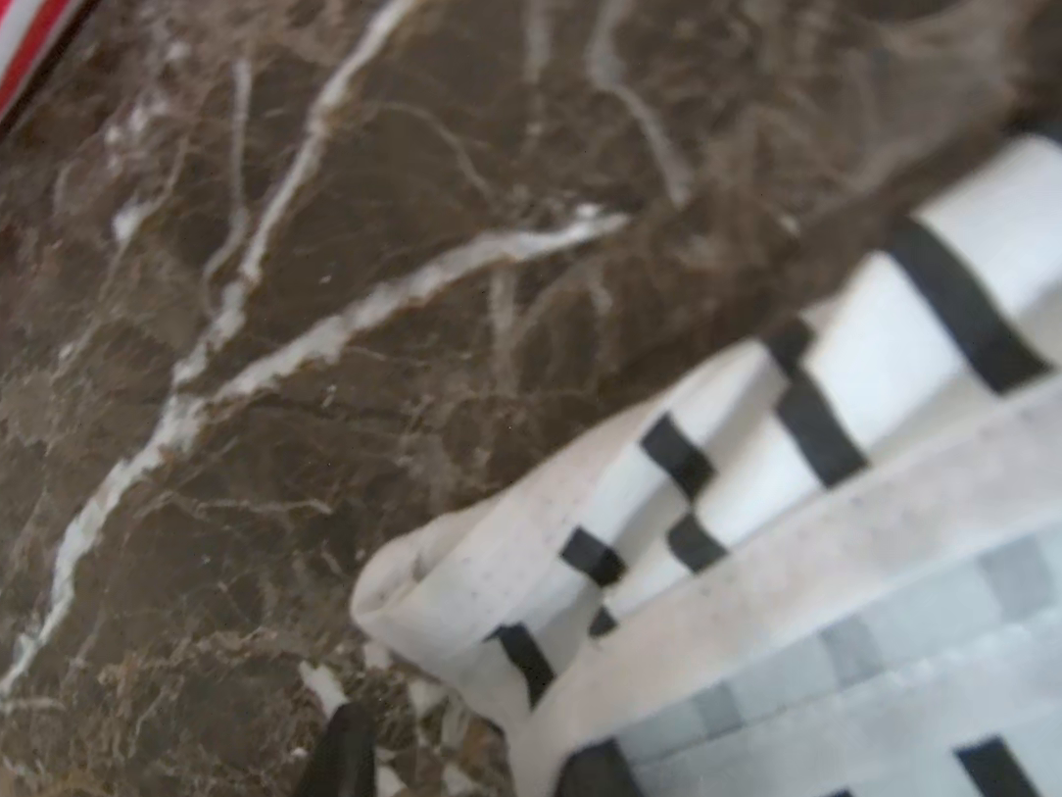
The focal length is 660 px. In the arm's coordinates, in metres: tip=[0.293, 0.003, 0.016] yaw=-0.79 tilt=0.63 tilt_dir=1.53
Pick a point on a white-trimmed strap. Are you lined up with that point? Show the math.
White-trimmed strap: pixel (548, 591)
Spot straight below the gripper: (488, 710)
Gap right in the picture ≈ 0.013 m
Gap up in the picture ≈ 0.022 m
Picture right, in the arm's axes = (cos(yaw), sin(yaw)) = (cos(-0.79), sin(-0.79)) = (0.704, -0.710)
Picture up, in the arm's axes = (-sin(yaw), cos(yaw)) = (0.710, 0.704)
Move = gap right × picture right + gap up × picture up = 0.013 × (0.704, -0.710) + 0.022 × (0.710, 0.704) = (0.025, 0.006) m
Target = tip + move = (0.293, 0.003) + (0.025, 0.006) = (0.318, 0.009) m
Length of the move = √(0.025² + 0.006²) = 0.026 m
Lined up (within 0.02 m)? 0.026 ≥ 0.02, so no
